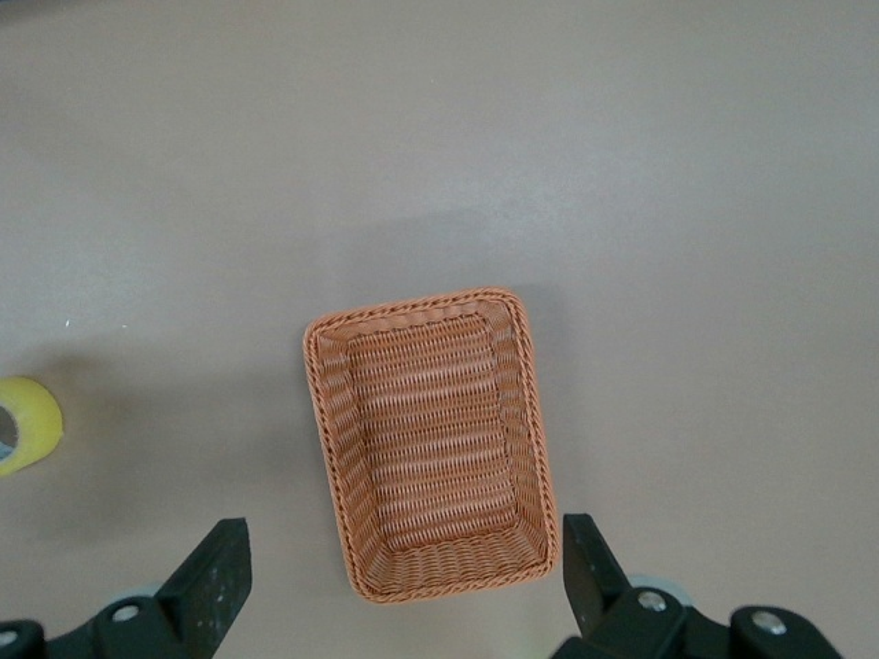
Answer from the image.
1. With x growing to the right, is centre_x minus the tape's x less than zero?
no
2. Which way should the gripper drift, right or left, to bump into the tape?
left
